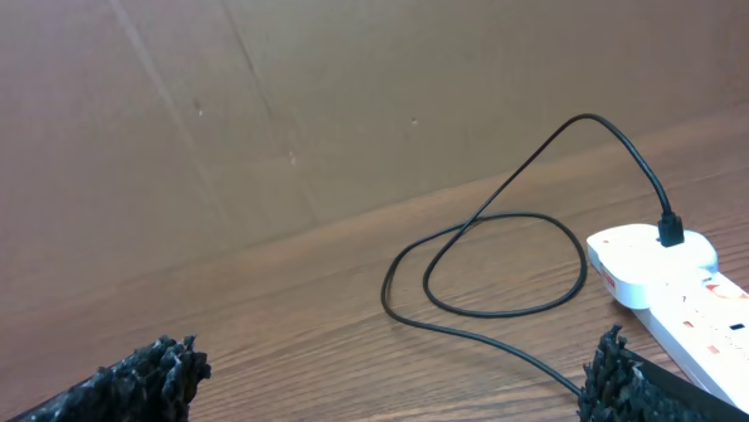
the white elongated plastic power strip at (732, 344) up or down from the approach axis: Down.
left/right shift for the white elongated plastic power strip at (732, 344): Right 0.200 m.
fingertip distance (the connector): 0.260 m.
